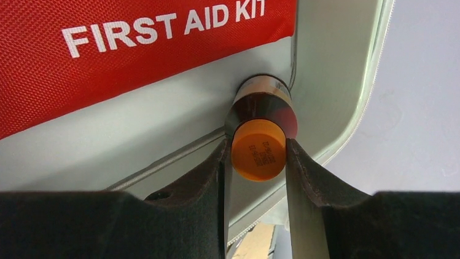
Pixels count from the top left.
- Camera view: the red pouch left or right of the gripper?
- left
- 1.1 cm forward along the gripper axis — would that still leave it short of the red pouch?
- yep
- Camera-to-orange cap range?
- around 12.3 cm
